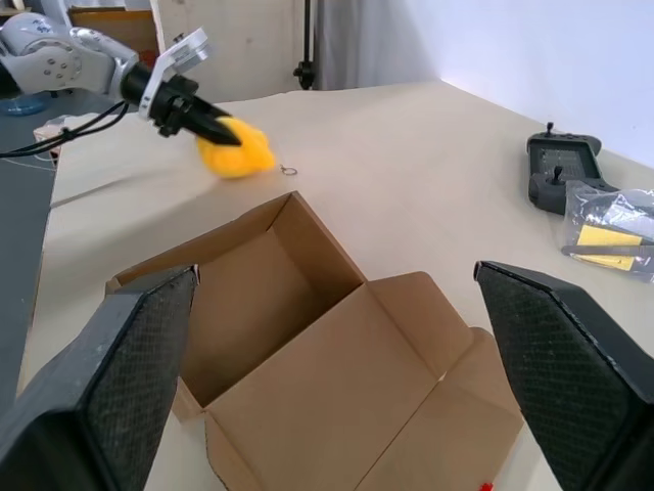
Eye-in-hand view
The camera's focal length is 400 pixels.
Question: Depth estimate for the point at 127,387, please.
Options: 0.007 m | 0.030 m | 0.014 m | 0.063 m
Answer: 0.063 m

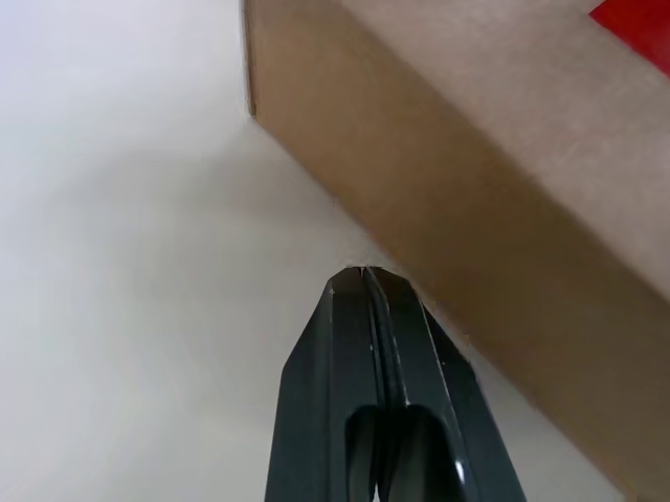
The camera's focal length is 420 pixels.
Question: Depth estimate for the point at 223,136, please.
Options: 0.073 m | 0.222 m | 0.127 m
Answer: 0.127 m

